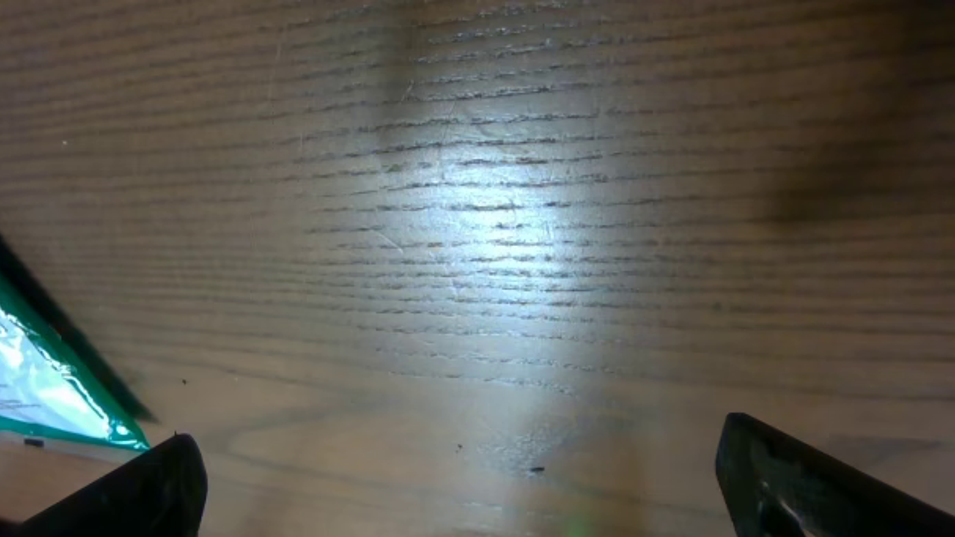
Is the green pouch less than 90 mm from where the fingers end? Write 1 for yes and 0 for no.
0
